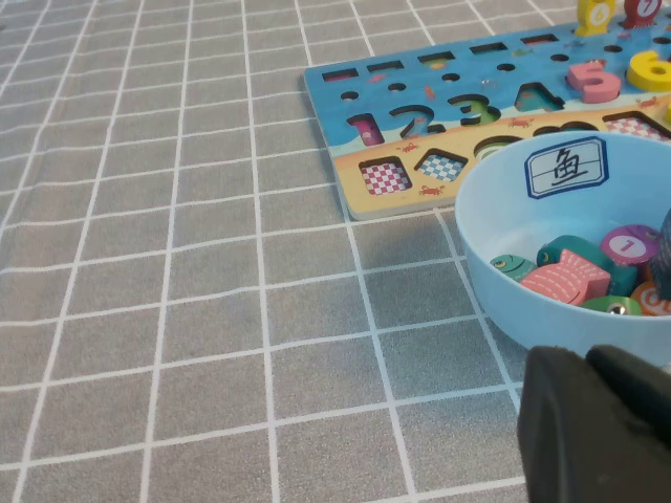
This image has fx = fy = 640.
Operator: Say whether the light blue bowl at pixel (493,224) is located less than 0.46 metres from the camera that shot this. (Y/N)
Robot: Y
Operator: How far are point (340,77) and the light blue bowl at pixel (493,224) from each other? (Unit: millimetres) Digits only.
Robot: 213
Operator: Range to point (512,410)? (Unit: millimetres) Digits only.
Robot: 244
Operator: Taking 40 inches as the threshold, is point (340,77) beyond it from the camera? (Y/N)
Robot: N
